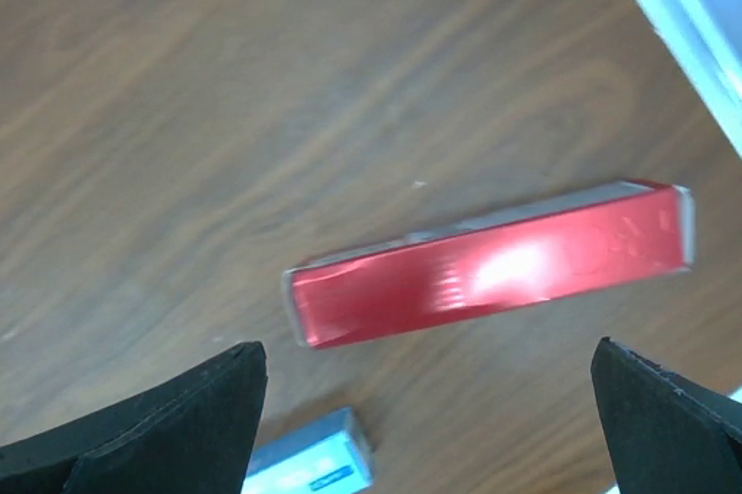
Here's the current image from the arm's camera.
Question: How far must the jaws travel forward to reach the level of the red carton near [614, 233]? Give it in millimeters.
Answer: That'd be 109 millimeters.

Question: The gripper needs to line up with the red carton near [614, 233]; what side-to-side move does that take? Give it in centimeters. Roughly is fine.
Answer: Best guess: 9 centimeters right.

